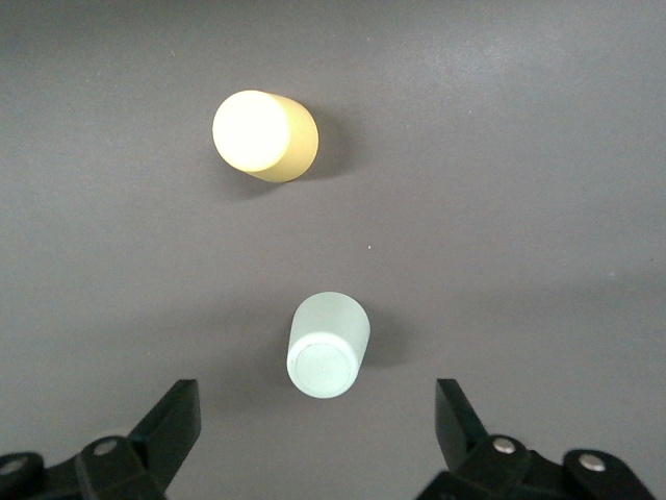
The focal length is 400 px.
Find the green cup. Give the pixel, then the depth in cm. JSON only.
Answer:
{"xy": [327, 345], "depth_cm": 30.9}

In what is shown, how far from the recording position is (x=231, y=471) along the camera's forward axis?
0.434m

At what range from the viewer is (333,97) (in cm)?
35.5

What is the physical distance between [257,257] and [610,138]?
0.335 meters

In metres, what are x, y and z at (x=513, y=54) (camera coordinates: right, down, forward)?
(0.152, -0.168, 0.341)

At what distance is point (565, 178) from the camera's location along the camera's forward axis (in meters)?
0.358

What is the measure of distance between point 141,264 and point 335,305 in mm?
197

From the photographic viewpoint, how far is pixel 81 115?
1.210 ft

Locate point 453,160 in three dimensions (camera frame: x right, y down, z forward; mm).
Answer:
(105, -81, 360)

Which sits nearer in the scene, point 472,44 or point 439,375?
point 472,44

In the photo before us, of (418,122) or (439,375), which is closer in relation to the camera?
(418,122)

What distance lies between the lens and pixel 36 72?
0.363m

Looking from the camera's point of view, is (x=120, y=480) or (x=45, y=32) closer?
(x=120, y=480)

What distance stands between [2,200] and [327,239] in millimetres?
318

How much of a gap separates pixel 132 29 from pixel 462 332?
1.348 feet

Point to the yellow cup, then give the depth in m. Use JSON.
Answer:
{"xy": [264, 136], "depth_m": 0.283}

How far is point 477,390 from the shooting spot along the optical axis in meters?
0.402

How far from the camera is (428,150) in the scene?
1.180ft

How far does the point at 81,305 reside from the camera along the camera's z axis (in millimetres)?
405
